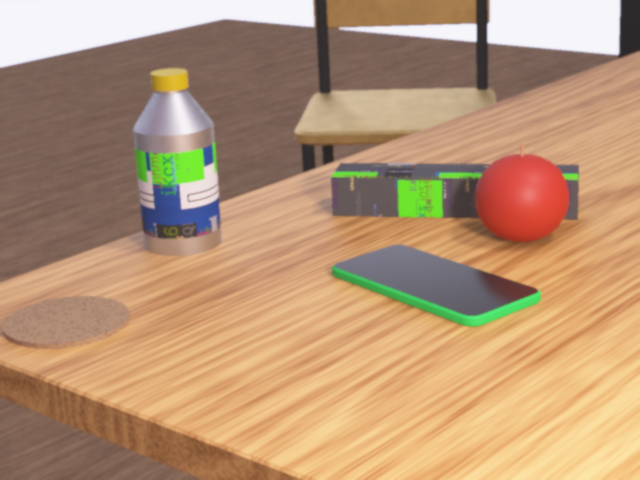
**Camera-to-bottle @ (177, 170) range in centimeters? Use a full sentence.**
Looking through the camera, the bottle @ (177, 170) is about 105.5 cm away.

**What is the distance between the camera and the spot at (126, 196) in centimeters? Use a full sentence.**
The spot at (126, 196) has a depth from the camera of 401.7 cm.

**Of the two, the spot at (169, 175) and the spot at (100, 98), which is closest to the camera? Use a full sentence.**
Depth-wise, of the spot at (169, 175) and the spot at (100, 98), the nearer is the spot at (169, 175).

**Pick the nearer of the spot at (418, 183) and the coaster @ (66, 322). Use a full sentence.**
Between the spot at (418, 183) and the coaster @ (66, 322), the one that comes first in depth is the coaster @ (66, 322).

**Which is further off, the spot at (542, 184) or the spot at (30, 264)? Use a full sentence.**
For the spot at (542, 184) versus the spot at (30, 264), the deeper object is the spot at (30, 264).

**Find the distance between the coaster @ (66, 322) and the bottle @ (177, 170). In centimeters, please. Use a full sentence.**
The real-world distance between the coaster @ (66, 322) and the bottle @ (177, 170) is approximately 17.8 cm.

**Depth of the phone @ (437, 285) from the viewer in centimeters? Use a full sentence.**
The phone @ (437, 285) lies at roughly 96.3 cm from the camera.

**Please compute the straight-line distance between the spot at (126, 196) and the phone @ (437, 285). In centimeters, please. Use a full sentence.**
Taking depth into account, the spot at (126, 196) and the phone @ (437, 285) are 313.6 cm apart.

